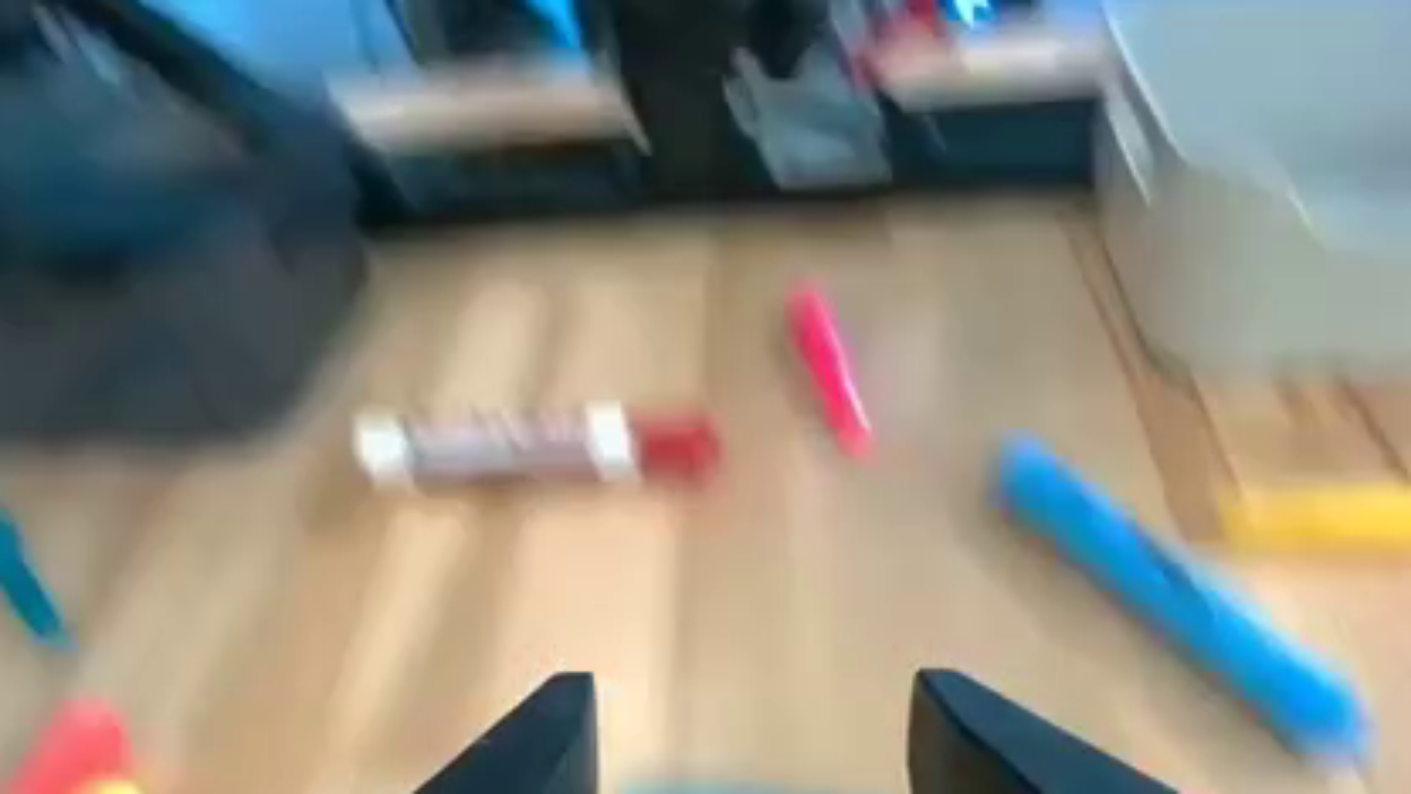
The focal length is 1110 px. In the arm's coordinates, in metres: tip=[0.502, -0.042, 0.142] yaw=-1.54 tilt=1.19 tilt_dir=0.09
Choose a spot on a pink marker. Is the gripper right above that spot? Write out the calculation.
Pink marker: pixel (815, 327)
Where the gripper would land: below the picture
Offset right in the picture ≈ 0.023 m
Offset up in the picture ≈ 0.281 m
Picture right, in the arm's axes = (cos(yaw), sin(yaw)) = (cos(-1.54), sin(-1.54)) = (0.031, -1.000)
Picture up, in the arm's axes = (-sin(yaw), cos(yaw)) = (1.000, 0.031)
Move = offset right · picture right + offset up · picture up = 0.023 · (0.031, -1.000) + 0.281 · (1.000, 0.031) = (0.282, -0.014) m
Goal = tip + move = (0.502, -0.042) + (0.282, -0.014) = (0.784, -0.056) m
Distance to move = √(0.282² + (-0.014)²) = 0.282 m
Lined up (within 0.02 m)? 0.282 ≥ 0.02, so no
